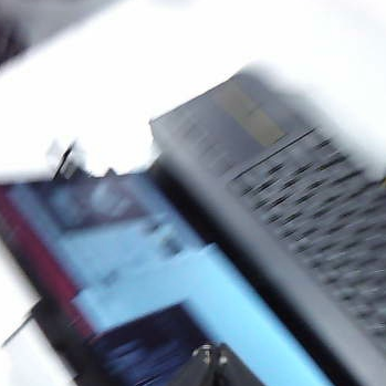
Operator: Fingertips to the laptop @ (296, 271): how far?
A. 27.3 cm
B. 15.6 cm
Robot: A.
